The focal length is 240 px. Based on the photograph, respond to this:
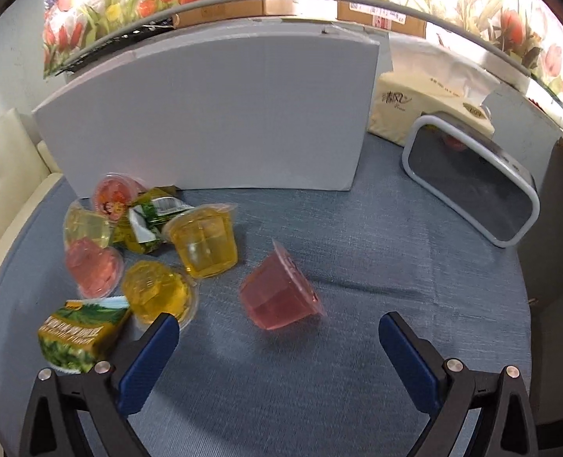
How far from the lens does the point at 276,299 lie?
4.25 inches

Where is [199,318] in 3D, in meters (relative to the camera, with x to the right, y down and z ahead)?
(-0.048, 0.052, 0.127)

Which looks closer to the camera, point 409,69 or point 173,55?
point 173,55

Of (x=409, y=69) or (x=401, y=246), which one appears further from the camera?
(x=409, y=69)

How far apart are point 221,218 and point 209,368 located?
8.3 centimetres

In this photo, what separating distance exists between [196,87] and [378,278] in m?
0.166

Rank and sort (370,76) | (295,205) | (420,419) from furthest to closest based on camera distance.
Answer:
(295,205)
(370,76)
(420,419)

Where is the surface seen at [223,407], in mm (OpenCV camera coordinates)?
(-30, 92, 95)

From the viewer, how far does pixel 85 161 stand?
0.159 metres

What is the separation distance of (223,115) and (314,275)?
11.8 centimetres

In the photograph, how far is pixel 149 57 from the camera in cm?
10.2

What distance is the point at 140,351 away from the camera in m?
0.069

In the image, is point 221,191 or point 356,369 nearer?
point 356,369

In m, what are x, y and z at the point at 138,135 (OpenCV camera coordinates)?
(-0.107, -0.072, 0.148)

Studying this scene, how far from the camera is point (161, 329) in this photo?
87 mm

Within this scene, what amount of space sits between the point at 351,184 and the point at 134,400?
0.638 feet

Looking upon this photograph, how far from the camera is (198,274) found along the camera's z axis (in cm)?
13.1

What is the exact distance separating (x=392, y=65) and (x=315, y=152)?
169mm

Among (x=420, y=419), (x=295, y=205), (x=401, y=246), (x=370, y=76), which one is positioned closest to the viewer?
(x=420, y=419)

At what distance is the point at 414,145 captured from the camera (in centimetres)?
18.5

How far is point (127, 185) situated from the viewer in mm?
160

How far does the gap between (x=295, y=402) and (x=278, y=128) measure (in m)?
0.162

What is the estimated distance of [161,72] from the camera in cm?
11.2
